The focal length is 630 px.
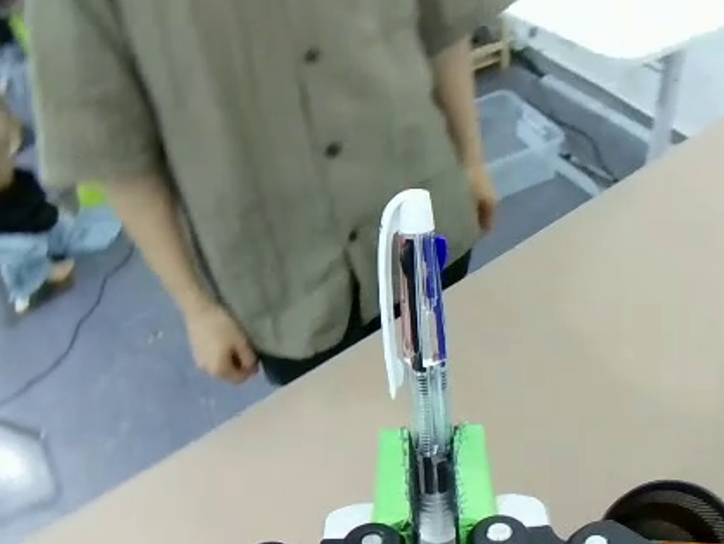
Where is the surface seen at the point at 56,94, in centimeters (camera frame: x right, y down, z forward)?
(-24.9, -14.3, 45.4)

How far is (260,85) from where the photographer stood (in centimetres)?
49.3

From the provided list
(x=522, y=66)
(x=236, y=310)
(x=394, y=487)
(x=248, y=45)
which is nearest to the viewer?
(x=394, y=487)

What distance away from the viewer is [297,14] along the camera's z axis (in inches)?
18.49

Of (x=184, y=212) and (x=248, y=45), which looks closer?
(x=248, y=45)

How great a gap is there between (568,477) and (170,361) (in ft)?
4.04

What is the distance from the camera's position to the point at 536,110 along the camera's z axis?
163.1 cm

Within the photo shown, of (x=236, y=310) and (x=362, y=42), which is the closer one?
(x=362, y=42)

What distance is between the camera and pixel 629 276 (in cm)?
48.1

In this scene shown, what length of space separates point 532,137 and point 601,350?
1129 mm

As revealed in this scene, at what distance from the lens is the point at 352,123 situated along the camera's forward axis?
54.0cm

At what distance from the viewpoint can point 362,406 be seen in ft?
1.46

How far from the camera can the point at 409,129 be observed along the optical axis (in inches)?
22.61

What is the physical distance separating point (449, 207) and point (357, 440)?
0.30 m

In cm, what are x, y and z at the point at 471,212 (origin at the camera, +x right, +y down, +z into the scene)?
(12.2, -6.7, 68.8)

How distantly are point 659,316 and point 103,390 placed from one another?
4.337ft

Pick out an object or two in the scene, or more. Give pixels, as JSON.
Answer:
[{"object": "silver-white pen", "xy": [416, 362]}]

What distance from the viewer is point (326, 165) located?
0.55 m
